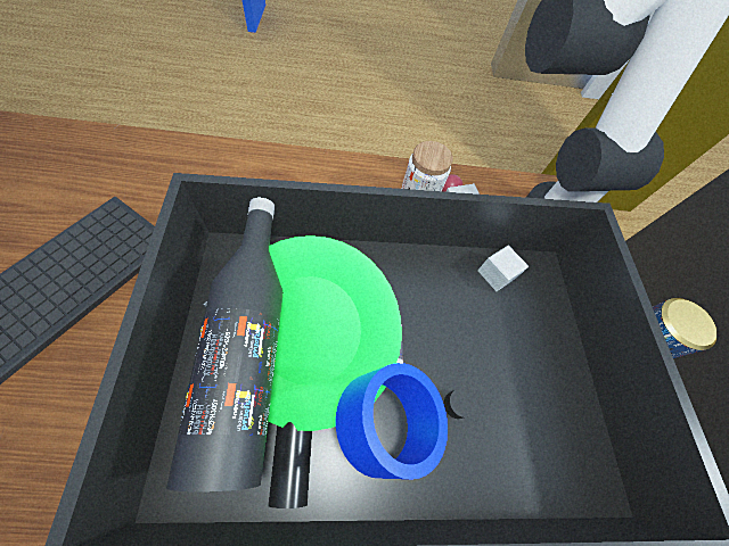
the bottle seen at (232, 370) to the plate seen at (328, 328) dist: 13 centimetres
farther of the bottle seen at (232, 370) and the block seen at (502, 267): The block
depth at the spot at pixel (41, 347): 43 centimetres
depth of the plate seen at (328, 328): 41 centimetres
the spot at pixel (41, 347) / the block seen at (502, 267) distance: 63 centimetres
